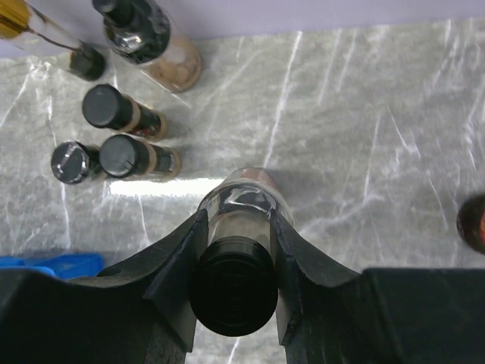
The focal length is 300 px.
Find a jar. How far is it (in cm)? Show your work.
Position in the image: (142, 34)
Opposite edges: (126, 59), (168, 17)
Size in the image = √((168 − 126)² + (59 − 17)²) = 59 px
Actual size ≈ 5.5 cm
Distance = focal length × actual size / size in the image = 300 × 5.5 / 59 = 28.0 cm
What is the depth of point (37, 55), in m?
0.320
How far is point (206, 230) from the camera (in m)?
0.139
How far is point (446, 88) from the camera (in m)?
0.323
